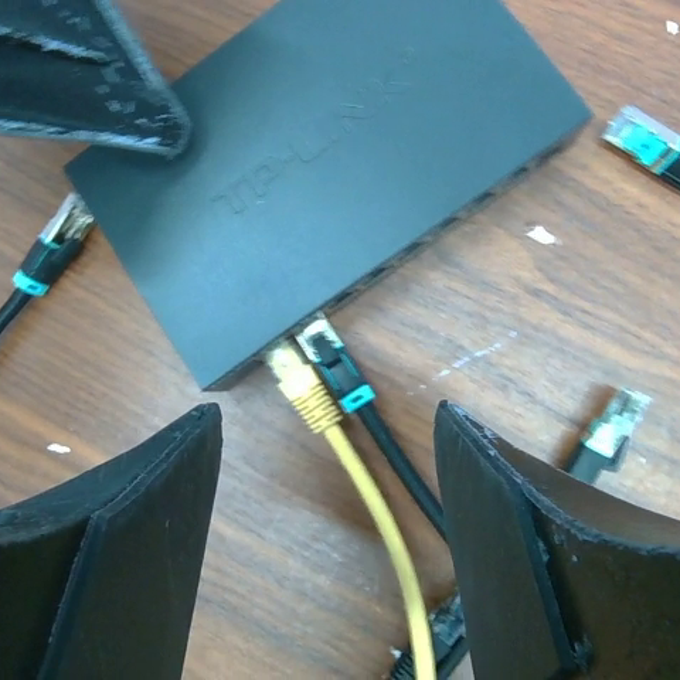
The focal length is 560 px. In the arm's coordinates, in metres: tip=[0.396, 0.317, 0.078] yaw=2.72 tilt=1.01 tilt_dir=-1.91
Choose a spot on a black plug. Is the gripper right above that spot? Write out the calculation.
Black plug: pixel (326, 347)
Spot straight below the gripper: (344, 417)
Gap right in the image ≈ -0.005 m
Gap up in the image ≈ 0.023 m
Image right, in the arm's axes = (cos(yaw), sin(yaw)) = (cos(2.72), sin(2.72)) = (-0.912, 0.409)
Image up, in the arm's axes = (-sin(yaw), cos(yaw)) = (-0.409, -0.912)
Move = gap right × image right + gap up × image up = -0.005 × (-0.912, 0.409) + 0.023 × (-0.409, -0.912) = (-0.005, -0.023) m
Target = tip + move = (0.396, 0.317) + (-0.005, -0.023) = (0.391, 0.294) m
Distance to move = √((-0.005)² + (-0.023)²) = 0.024 m
Lined up (within 0.02 m)? 0.024 ≥ 0.02, so no
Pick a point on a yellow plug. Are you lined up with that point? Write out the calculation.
Yellow plug: pixel (291, 376)
Spot straight below the gripper: (344, 417)
Gap right in the image ≈ -0.018 m
Gap up in the image ≈ 0.014 m
Image right, in the arm's axes = (cos(yaw), sin(yaw)) = (cos(2.72), sin(2.72)) = (-0.912, 0.409)
Image up, in the arm's axes = (-sin(yaw), cos(yaw)) = (-0.409, -0.912)
Move = gap right × image right + gap up × image up = -0.018 × (-0.912, 0.409) + 0.014 × (-0.409, -0.912) = (0.011, -0.020) m
Target = tip + move = (0.396, 0.317) + (0.011, -0.020) = (0.407, 0.297) m
Distance to move = √(0.011² + (-0.020)²) = 0.023 m
Lined up (within 0.02 m)? 0.023 ≥ 0.02, so no
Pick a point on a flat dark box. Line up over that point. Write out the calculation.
Flat dark box: pixel (333, 156)
Spot straight below the gripper: (344, 417)
Gap right in the image ≈ -0.001 m
Gap up in the image ≈ 0.087 m
Image right, in the arm's axes = (cos(yaw), sin(yaw)) = (cos(2.72), sin(2.72)) = (-0.912, 0.409)
Image up, in the arm's axes = (-sin(yaw), cos(yaw)) = (-0.409, -0.912)
Move = gap right × image right + gap up × image up = -0.001 × (-0.912, 0.409) + 0.087 × (-0.409, -0.912) = (-0.035, -0.080) m
Target = tip + move = (0.396, 0.317) + (-0.035, -0.080) = (0.361, 0.237) m
Distance to move = √((-0.035)² + (-0.080)²) = 0.087 m
Lined up before the move (within 0.02 m)? 0.087 ≥ 0.02, so no
